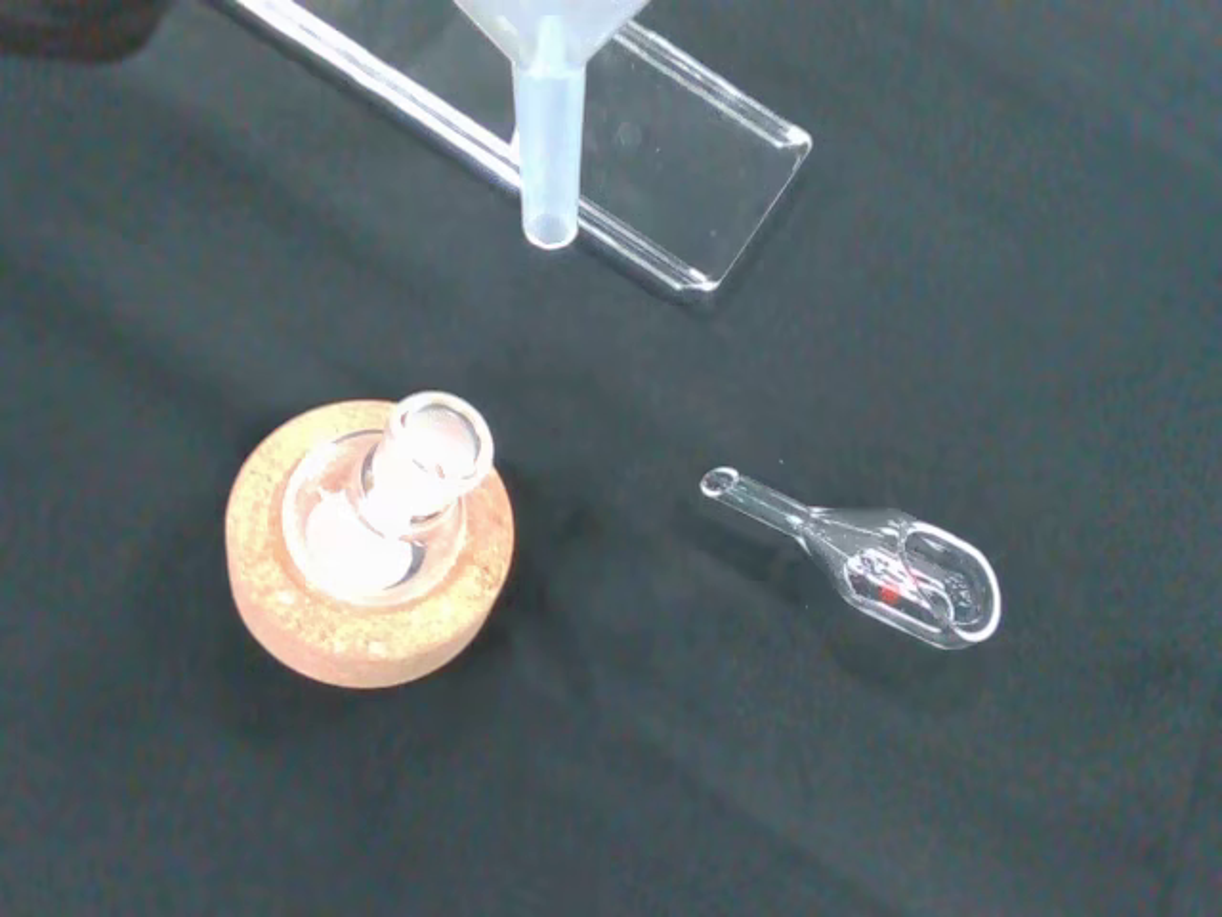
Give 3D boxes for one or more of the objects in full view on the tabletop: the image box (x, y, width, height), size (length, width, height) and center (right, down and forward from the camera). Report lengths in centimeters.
glass weighing funnel: [701, 468, 300, 182], [10.5, 3.3, 2.0], [8.1, 3.1, 39.2] cm

